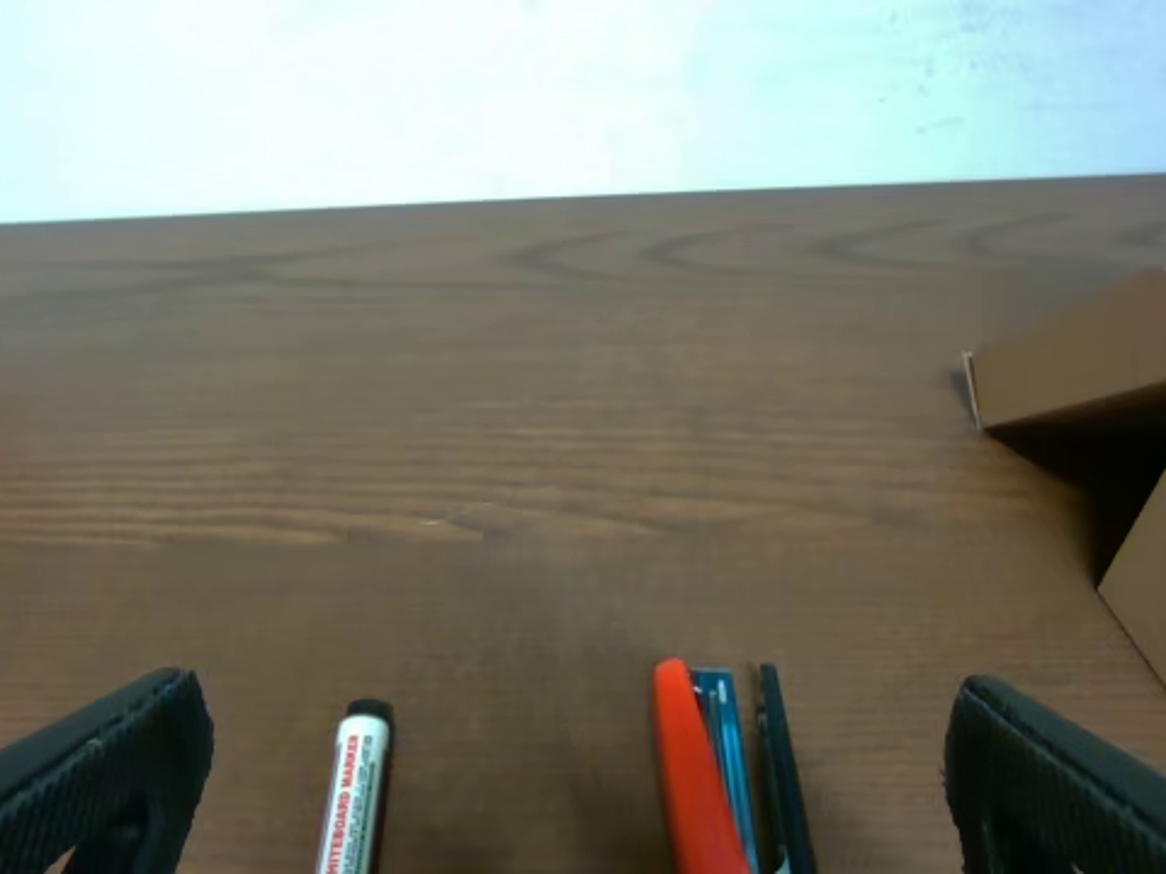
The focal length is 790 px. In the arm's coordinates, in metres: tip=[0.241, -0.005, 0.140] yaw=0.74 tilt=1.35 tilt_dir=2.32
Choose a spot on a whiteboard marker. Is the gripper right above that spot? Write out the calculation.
Whiteboard marker: at (353, 812)
Going straight down, the gripper lands: below the image
Offset right in the image ≈ -0.068 m
Offset up in the image ≈ 0.056 m
Image right, in the arm's axes = (cos(yaw), sin(yaw)) = (cos(0.74), sin(0.74)) = (0.738, 0.674)
Image up, in the arm's axes = (-sin(yaw), cos(yaw)) = (-0.674, 0.738)
Move = offset right × image right + offset up × image up = -0.068 × (0.738, 0.674) + 0.056 × (-0.674, 0.738) = (-0.088, -0.005) m
Target = tip + move = (0.241, -0.005) + (-0.088, -0.005) = (0.153, -0.010) m
Distance to move = √((-0.088)² + (-0.005)²) = 0.088 m
Lined up (within 0.02 m)? 0.088 ≥ 0.02, so no
